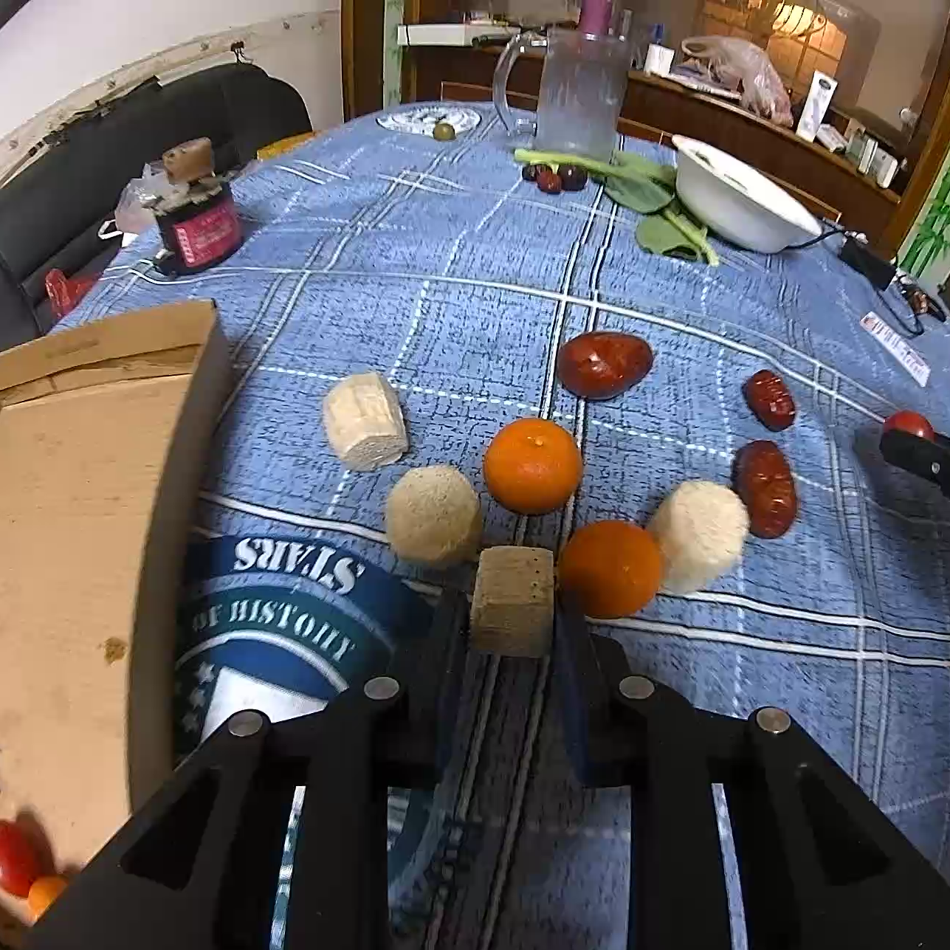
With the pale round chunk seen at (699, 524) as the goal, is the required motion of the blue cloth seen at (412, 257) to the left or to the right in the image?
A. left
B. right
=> B. right
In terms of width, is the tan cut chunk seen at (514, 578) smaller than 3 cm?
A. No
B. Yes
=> B. Yes
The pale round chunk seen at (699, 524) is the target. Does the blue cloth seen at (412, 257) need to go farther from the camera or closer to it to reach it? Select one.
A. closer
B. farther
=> A. closer
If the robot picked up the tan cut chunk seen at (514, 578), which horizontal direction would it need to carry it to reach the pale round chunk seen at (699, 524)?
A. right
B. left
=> A. right
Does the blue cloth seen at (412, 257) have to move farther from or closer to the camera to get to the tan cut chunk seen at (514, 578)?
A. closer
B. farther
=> A. closer
